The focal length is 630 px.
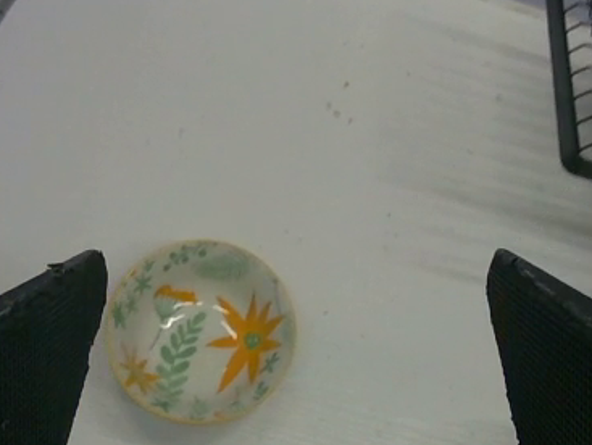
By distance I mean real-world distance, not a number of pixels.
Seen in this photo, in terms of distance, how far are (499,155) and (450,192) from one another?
0.243ft

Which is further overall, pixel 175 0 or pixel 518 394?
pixel 175 0

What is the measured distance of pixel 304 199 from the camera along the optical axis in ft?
1.74

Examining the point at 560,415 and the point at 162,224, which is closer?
the point at 560,415

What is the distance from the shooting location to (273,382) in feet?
1.33

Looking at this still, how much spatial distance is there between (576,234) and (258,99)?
12.53 inches

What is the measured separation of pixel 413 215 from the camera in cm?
54.5

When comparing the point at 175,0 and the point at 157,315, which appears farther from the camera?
the point at 175,0

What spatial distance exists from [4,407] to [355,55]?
1.814ft

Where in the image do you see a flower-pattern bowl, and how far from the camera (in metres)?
[202, 331], 0.457 metres

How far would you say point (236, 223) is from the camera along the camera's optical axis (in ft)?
1.66

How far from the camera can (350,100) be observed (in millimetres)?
589

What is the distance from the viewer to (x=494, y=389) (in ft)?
1.60

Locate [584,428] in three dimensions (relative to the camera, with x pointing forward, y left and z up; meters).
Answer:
(0.090, -0.042, -0.030)

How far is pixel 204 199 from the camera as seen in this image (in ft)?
1.68

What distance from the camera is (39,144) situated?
50.5 cm

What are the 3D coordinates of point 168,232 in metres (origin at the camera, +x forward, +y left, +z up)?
(0.492, 0.098, -0.008)

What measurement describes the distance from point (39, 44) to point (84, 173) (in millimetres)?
138
